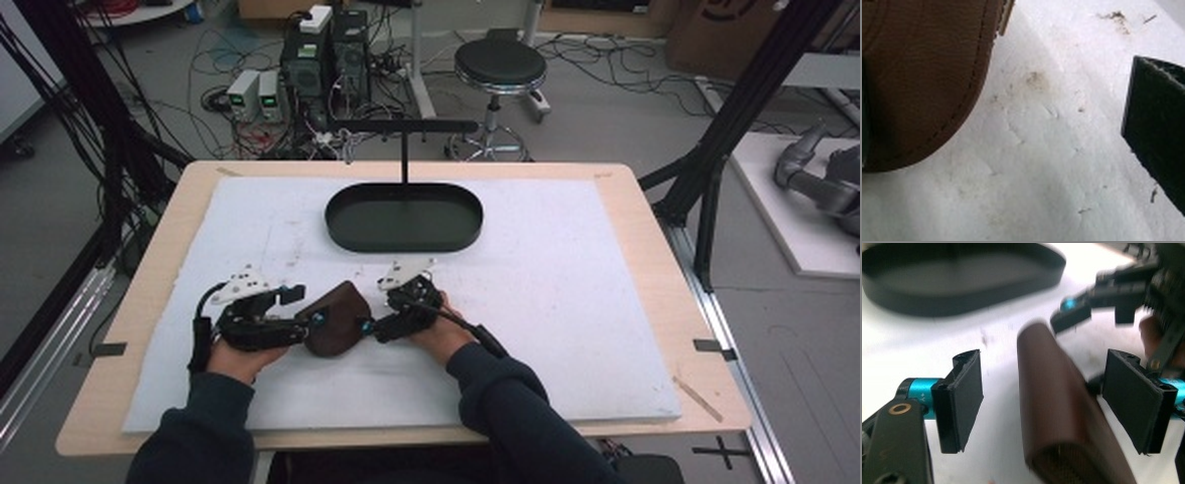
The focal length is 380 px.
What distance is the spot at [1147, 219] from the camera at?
0.119 m
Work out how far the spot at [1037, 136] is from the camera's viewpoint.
0.126 m
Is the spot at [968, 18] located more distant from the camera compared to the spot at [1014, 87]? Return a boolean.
false
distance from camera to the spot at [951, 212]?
0.108 m
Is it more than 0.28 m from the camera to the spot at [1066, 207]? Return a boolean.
false
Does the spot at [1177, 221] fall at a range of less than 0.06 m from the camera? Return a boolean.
false
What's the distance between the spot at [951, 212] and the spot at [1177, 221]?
0.067 m
